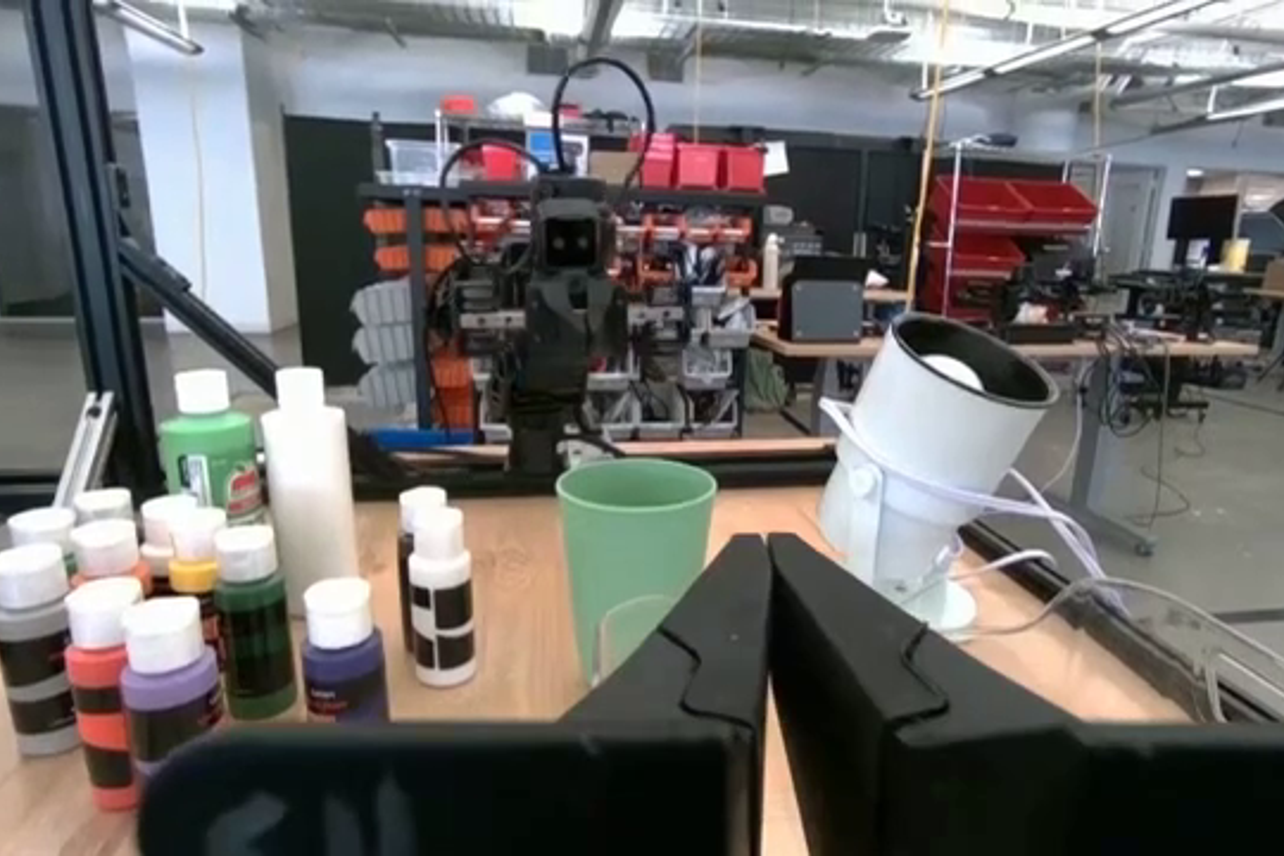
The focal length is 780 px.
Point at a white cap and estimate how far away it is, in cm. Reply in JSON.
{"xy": [29, 583], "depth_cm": 35.7}
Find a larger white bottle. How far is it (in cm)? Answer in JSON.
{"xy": [305, 431], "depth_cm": 48.2}
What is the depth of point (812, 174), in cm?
443.7
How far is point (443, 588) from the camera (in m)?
0.425
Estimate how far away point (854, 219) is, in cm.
448.4
